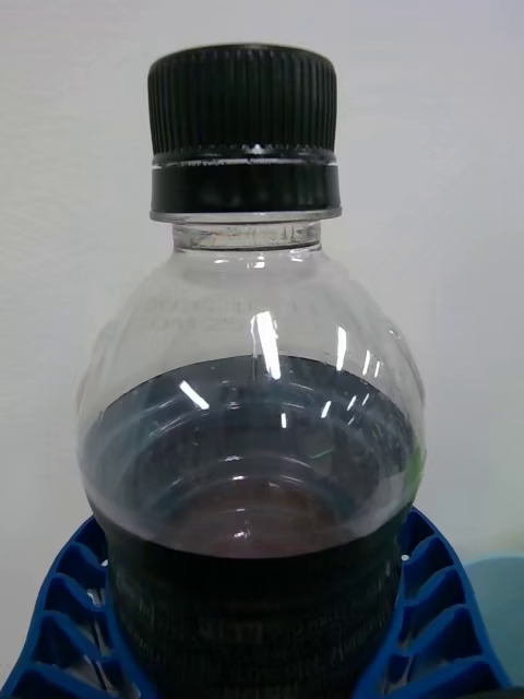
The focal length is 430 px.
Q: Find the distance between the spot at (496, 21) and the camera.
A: roughly 8.3 inches
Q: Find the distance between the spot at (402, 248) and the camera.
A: roughly 8.9 inches
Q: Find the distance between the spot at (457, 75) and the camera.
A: roughly 8.4 inches
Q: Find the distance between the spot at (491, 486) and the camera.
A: roughly 11.7 inches
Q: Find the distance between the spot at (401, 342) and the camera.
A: roughly 9.2 inches
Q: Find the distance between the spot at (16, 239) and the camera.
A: roughly 6.6 inches
